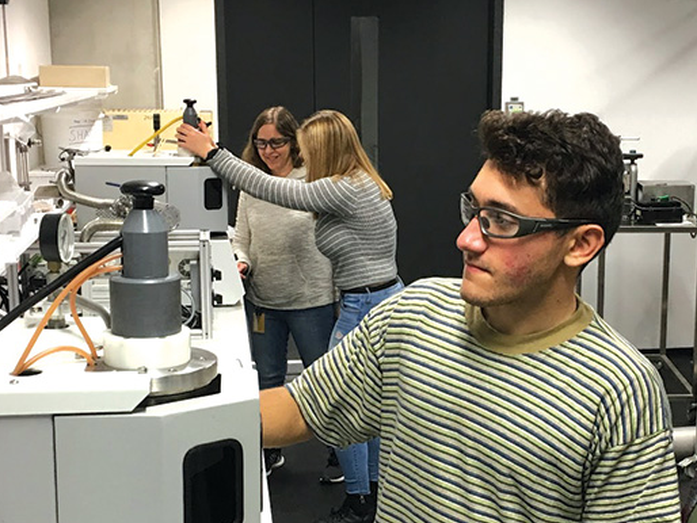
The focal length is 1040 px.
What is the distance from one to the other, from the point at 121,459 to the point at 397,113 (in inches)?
200

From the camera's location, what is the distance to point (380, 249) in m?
3.51

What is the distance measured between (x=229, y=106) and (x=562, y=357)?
15.9ft

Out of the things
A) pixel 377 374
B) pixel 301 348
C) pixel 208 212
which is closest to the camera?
pixel 377 374

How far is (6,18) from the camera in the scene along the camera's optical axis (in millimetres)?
4355

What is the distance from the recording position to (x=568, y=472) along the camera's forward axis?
118cm

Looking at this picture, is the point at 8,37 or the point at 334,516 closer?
the point at 334,516

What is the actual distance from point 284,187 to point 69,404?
211 centimetres

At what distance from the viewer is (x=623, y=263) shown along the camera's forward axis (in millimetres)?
6066

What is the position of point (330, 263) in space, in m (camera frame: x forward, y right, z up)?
(3.81, -0.06, -0.01)

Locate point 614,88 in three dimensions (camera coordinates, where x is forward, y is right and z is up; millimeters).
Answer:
(6015, 1552, 1004)

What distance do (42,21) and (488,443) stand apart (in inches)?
182

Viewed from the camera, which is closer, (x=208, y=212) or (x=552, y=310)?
(x=552, y=310)

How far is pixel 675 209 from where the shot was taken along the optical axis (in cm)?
521

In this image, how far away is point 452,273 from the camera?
597 cm

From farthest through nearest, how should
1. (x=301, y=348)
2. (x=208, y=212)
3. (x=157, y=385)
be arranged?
(x=301, y=348) > (x=208, y=212) > (x=157, y=385)

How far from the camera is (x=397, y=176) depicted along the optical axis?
240 inches

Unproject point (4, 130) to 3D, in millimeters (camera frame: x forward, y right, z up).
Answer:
(3941, -1247, 472)

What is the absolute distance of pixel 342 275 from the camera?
3.52m

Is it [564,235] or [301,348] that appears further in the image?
[301,348]

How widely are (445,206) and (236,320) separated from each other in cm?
463

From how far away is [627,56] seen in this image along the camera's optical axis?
5.98 metres

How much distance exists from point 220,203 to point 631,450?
2188mm
